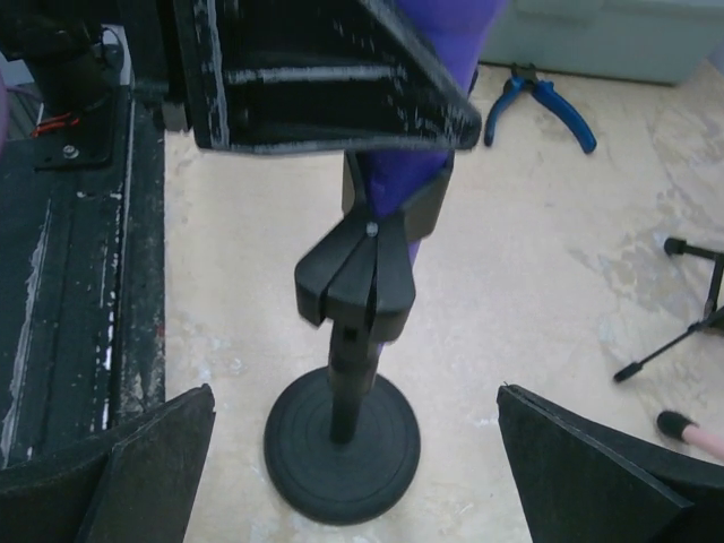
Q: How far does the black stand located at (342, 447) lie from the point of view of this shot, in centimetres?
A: 33.3
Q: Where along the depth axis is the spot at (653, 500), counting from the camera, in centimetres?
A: 7.0
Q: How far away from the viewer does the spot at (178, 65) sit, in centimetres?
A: 14.0
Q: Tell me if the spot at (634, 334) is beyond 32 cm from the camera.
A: yes
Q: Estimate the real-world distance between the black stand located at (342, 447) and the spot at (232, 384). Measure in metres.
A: 0.098
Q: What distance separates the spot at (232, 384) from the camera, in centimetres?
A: 36.9
